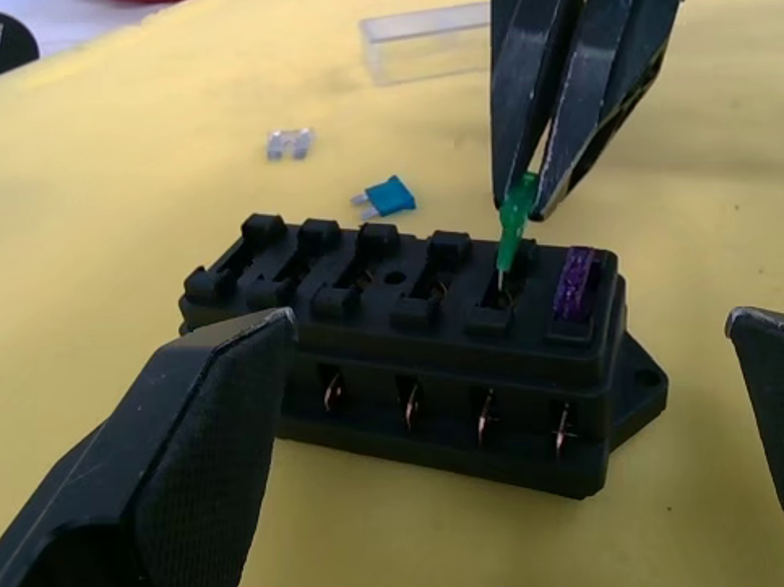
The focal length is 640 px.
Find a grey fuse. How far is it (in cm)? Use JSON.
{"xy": [288, 141], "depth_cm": 26.7}
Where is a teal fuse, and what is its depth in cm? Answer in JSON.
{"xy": [390, 193], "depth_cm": 22.2}
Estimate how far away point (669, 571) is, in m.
0.110
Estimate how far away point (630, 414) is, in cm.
13.0
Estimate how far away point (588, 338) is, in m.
0.116
